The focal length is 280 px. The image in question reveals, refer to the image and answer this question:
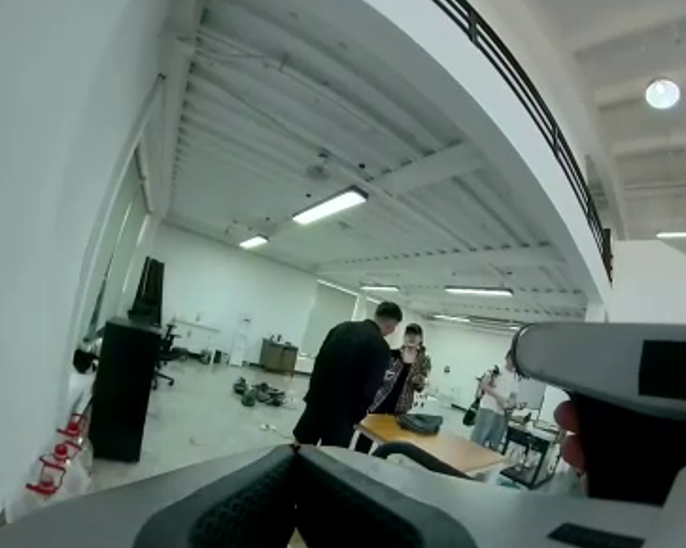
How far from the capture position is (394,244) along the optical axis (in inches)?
177.85

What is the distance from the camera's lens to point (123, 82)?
0.943 m

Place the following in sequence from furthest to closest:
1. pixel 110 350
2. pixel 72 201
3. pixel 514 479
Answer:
pixel 514 479
pixel 110 350
pixel 72 201

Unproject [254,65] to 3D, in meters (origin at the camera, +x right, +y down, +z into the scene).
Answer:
(-0.531, -1.412, 1.651)

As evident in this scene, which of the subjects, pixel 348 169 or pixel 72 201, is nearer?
pixel 72 201

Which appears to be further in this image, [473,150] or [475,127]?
[473,150]

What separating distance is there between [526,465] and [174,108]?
517.9 cm

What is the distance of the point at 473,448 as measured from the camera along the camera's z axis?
6.883 ft

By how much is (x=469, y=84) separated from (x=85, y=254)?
2.258 meters

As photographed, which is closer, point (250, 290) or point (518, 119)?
point (518, 119)

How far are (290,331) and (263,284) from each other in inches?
41.87

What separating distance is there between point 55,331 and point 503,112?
8.907 ft

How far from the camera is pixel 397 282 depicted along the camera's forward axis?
557.3 cm

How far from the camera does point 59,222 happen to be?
0.789 m

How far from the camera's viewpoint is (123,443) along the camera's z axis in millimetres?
1459

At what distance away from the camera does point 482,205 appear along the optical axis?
2.757 meters

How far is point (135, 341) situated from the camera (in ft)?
5.234

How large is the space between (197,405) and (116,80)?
352.8 centimetres

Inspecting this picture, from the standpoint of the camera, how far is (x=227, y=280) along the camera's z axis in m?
5.047

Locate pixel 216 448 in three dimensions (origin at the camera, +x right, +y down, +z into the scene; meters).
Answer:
(-1.162, 1.658, 2.212)

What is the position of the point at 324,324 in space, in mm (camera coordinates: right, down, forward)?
(-357, 975, 5499)

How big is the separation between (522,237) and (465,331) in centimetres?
344.5

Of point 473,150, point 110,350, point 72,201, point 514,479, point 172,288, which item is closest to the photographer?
point 72,201
